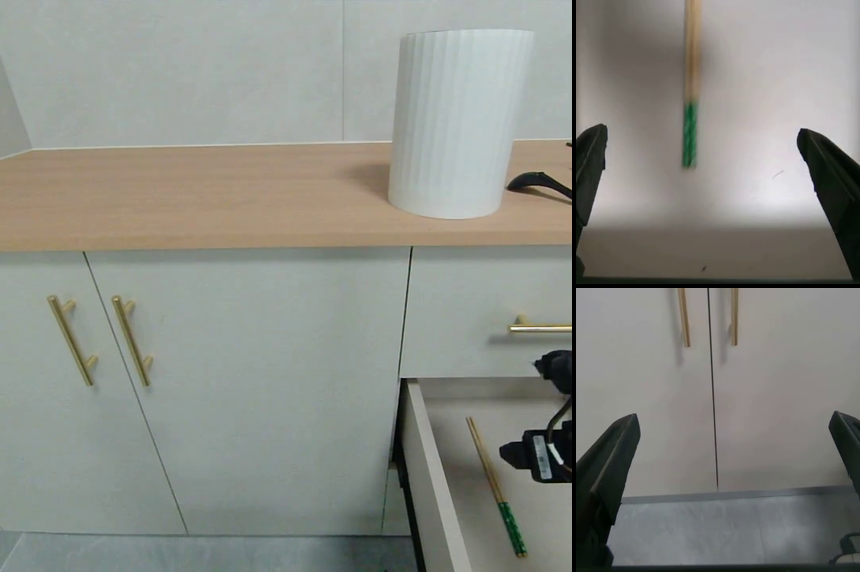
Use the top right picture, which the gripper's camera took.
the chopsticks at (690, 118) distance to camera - 28 centimeters
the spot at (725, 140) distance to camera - 30 centimeters
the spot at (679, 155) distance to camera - 29 centimeters
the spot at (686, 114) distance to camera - 28 centimeters
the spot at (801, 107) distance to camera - 30 centimeters
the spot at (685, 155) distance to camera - 29 centimeters
